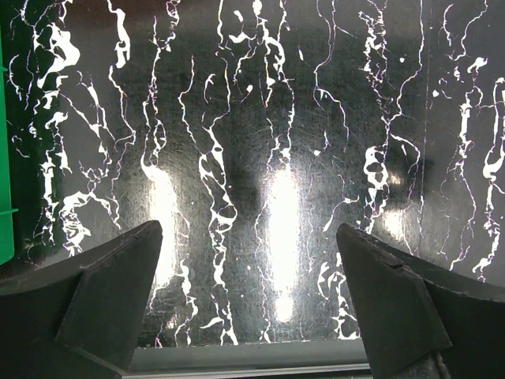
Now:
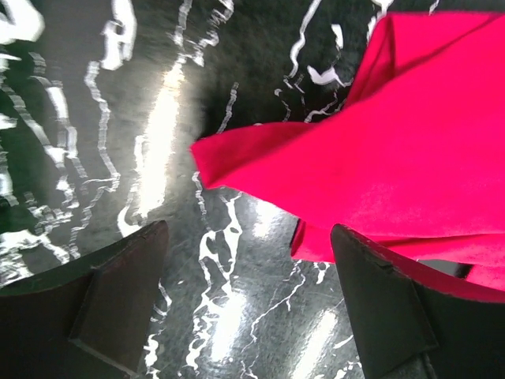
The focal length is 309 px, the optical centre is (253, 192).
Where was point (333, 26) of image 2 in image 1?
[234, 12]
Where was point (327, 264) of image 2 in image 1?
[289, 157]
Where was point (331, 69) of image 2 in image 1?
[242, 32]
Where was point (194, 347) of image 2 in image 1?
[217, 263]
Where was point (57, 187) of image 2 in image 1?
[99, 151]
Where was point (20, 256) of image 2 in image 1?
[76, 215]
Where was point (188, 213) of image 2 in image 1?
[184, 145]
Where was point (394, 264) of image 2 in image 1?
on the gripper
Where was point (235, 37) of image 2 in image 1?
[184, 31]
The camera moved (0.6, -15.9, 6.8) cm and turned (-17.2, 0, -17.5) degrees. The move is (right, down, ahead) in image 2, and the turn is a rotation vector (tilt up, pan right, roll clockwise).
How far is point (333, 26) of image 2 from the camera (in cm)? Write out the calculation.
In image 1: (234, 12)
Lens distortion: small
With the camera's turn undone = (234, 12) rotated by (17.2, 0, 17.5) degrees = (316, -139)
Shift in y = -139 - 26 = -165 px
Pixels from centre = -139 - 192 = -331 px
Depth = (focal length * move down - pixels from centre * move ahead) / shift = (309 * (-15.9) - (-331) * 6.8) / (-165) = (-4913.1 - (-2250.8)) / (-165) = -2662.3 / (-165) = 16.1 cm
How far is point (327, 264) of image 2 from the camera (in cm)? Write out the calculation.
In image 1: (289, 157)
Lens distortion: small
With the camera's turn undone = (289, 157) rotated by (17.2, 0, 17.5) degrees = (316, 72)
Shift in y = 72 - 264 = -192 px
Pixels from centre = 72 - 192 = -120 px
Depth = (focal length * move down - pixels from centre * move ahead) / shift = (309 * (-15.9) - (-120) * 6.8) / (-192) = (-4913.1 - (-816)) / (-192) = -4097.1 / (-192) = 21.3 cm
